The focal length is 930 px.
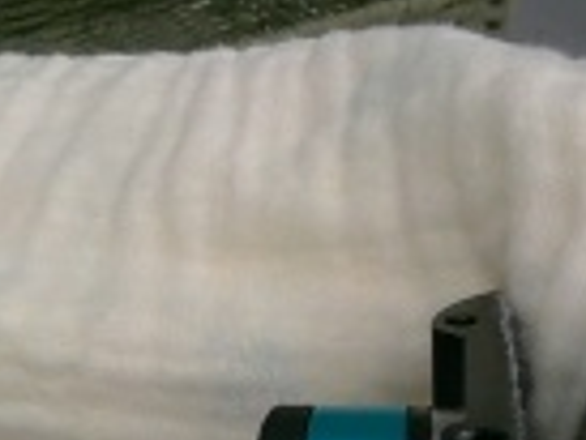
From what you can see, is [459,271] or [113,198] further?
[113,198]

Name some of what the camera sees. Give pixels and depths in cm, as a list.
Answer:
- cloth [190, 254]: 13.7 cm

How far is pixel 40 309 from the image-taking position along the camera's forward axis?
0.453 ft

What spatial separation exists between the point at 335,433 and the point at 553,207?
1.53 inches

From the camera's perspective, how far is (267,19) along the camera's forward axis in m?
0.552

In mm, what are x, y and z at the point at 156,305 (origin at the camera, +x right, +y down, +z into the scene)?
(-18, 12, 134)

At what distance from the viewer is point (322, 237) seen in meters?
0.127

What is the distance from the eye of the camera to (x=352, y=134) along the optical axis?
0.128m

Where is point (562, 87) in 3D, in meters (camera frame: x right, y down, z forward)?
(0.032, -0.016, 0.108)

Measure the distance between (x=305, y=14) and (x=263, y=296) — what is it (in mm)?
405

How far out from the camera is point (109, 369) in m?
0.133

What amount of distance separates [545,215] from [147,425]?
0.066m

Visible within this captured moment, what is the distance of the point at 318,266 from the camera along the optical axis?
127 mm

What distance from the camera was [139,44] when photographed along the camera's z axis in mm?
569

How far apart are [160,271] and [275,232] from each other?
0.059 ft

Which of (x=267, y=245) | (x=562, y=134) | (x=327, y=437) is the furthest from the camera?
(x=267, y=245)

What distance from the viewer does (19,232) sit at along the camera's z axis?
5.87 inches

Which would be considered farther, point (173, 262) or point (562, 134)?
point (173, 262)
